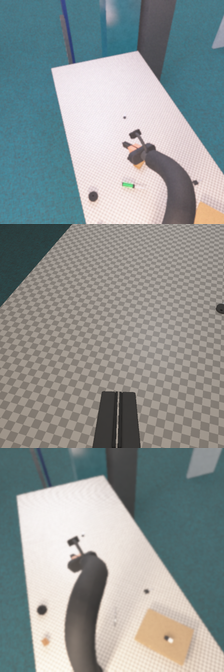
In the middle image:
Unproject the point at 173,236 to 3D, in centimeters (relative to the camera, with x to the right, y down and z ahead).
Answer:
(13.7, -22.1, 50.1)

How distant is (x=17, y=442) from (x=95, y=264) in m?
0.33

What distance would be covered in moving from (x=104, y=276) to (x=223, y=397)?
0.28 meters

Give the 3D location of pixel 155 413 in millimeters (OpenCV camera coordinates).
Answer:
(51, 90, 263)

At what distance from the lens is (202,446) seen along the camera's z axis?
238mm

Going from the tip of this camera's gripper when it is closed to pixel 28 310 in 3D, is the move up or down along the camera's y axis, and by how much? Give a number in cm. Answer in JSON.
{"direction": "up", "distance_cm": 8.6}

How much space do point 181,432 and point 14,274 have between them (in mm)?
1825

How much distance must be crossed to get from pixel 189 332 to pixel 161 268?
16.0 cm

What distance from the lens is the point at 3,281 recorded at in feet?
5.67

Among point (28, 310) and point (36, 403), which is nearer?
point (36, 403)

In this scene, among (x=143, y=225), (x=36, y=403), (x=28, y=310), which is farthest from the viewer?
(x=143, y=225)

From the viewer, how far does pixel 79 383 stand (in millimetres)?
292

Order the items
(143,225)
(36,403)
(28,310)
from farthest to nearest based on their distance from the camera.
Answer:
(143,225)
(28,310)
(36,403)

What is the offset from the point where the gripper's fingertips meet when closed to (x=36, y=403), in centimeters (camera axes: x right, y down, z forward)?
(-9.5, 3.7, 13.9)

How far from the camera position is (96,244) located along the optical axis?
1.625 feet

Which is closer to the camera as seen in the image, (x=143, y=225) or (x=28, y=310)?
(x=28, y=310)

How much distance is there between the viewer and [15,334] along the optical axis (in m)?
0.35

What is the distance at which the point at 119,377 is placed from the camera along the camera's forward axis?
294mm

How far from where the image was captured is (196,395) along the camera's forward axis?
0.27 meters

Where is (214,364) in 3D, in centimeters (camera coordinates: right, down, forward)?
(13.7, 3.8, 29.7)

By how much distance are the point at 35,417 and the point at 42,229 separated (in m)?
2.28

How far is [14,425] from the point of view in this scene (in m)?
0.27

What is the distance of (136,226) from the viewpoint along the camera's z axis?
53.6cm

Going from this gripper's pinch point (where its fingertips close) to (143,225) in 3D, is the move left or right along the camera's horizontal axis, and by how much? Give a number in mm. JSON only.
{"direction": "right", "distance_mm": 71}

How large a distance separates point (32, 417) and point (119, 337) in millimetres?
153
